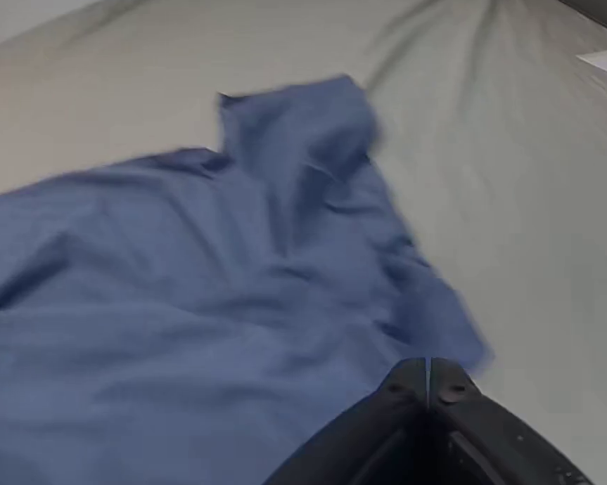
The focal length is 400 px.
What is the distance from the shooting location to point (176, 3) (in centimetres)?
93.8

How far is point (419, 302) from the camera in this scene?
0.26 meters

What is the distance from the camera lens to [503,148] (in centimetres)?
35.6

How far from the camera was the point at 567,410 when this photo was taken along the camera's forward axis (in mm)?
194

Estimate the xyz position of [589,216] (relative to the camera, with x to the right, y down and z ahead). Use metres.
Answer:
(0.242, -0.018, 0.280)

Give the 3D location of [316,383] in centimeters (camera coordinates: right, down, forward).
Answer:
(0.4, 8.5, 23.8)

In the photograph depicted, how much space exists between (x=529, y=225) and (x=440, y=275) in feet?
0.30

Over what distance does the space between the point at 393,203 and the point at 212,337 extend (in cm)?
18.2

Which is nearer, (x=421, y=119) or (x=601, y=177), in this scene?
(x=601, y=177)

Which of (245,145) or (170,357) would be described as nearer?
(170,357)

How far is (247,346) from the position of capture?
0.864ft

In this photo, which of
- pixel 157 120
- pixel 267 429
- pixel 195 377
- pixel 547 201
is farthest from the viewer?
pixel 157 120

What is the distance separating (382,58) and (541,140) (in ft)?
0.90

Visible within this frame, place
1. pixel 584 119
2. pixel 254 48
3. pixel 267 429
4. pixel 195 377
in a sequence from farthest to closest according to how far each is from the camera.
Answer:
1. pixel 254 48
2. pixel 584 119
3. pixel 195 377
4. pixel 267 429

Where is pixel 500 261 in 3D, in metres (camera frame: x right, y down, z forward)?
(0.146, 0.017, 0.274)

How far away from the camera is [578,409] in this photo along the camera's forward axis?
19.2 centimetres

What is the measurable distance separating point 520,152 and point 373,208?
0.551 ft

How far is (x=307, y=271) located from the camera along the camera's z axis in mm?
297

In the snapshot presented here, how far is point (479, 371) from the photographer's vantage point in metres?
0.23

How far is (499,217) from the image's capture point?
11.88 inches

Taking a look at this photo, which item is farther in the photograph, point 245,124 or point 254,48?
point 254,48

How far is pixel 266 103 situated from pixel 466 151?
0.23 meters

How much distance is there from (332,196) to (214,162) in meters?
0.13
